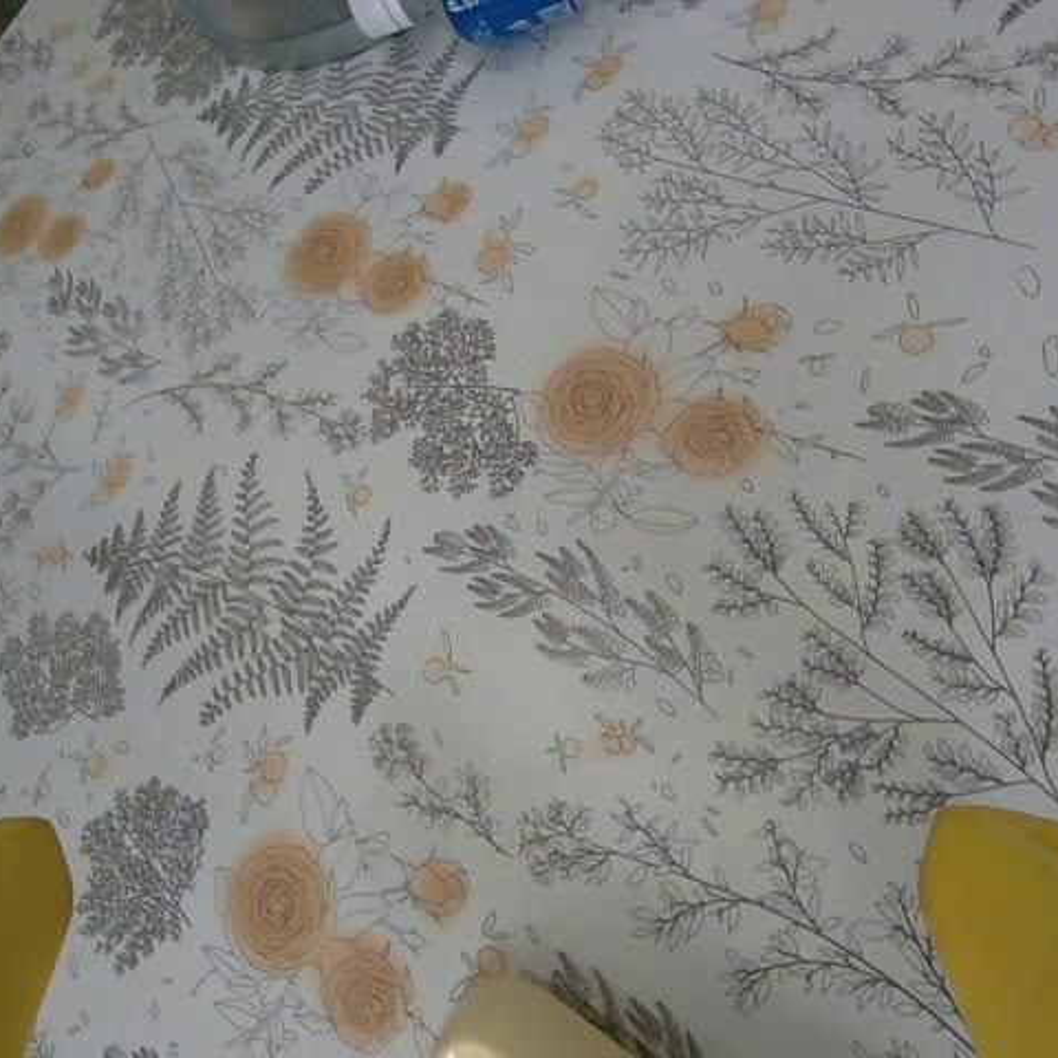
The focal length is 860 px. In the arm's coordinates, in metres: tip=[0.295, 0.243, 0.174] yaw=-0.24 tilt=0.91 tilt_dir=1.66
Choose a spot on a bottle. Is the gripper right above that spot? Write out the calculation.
Bottle: at (270, 34)
Where the gripper would land: (719, 873)
Gap right in the image ~ -0.153 m
Gap up in the image ~ 0.361 m
Image right, in the arm's axes = (cos(yaw), sin(yaw)) = (cos(-0.24), sin(-0.24)) = (0.971, -0.238)
Image up, in the arm's axes = (-sin(yaw), cos(yaw)) = (0.238, 0.971)
Move = gap right * image right + gap up * image up = -0.153 * (0.971, -0.238) + 0.361 * (0.238, 0.971) = (-0.063, 0.387) m
New position = tip + move = (0.295, 0.243) + (-0.063, 0.387) = (0.232, 0.630) m
Length of the move = sqrt((-0.063)**2 + 0.387**2) = 0.392 m
Lined up (within 0.02 m)? 0.392 >= 0.02, so no
